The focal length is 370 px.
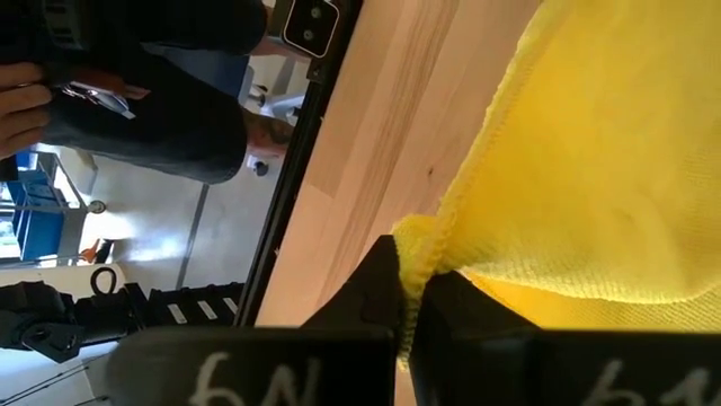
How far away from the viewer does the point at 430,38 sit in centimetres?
26.3

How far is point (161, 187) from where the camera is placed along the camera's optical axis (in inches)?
94.57

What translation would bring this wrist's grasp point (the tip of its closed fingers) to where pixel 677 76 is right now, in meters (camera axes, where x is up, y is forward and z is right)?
(0.074, 0.051, 0.131)

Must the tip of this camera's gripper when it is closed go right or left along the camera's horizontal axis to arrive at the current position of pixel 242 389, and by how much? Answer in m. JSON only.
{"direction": "left", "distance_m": 0.022}

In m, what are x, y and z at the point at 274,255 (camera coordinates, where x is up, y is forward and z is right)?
(-0.054, 0.367, -0.083)

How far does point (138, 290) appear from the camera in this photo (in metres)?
0.55

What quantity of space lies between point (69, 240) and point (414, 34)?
10.696 ft

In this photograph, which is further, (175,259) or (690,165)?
(175,259)

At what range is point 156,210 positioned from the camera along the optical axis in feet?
7.98

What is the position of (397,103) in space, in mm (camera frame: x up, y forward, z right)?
(75, 279, 30)

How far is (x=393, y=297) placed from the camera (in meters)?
0.07

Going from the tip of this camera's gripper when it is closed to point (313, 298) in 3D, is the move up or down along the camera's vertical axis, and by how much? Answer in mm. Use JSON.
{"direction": "down", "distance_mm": 67}

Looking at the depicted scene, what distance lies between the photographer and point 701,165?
0.15m

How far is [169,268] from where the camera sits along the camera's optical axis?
225.7 cm

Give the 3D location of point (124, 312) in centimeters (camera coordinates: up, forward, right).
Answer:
(-15.8, 51.5, -33.1)

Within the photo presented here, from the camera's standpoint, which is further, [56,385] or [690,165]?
[56,385]

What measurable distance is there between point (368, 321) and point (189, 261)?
2.28m

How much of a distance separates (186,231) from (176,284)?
0.33m

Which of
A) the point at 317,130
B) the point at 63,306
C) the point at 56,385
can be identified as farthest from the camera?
the point at 56,385

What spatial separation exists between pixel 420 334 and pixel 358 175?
230 millimetres

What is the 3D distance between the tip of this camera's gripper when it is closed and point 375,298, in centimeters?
3.8

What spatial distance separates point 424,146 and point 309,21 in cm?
13.9

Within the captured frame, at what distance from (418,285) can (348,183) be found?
0.757ft

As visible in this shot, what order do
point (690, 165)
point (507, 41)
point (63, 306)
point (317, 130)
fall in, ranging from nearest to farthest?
point (690, 165) < point (507, 41) < point (317, 130) < point (63, 306)

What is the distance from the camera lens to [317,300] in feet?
1.06

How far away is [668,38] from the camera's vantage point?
0.16m

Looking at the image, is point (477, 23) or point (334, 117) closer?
point (477, 23)
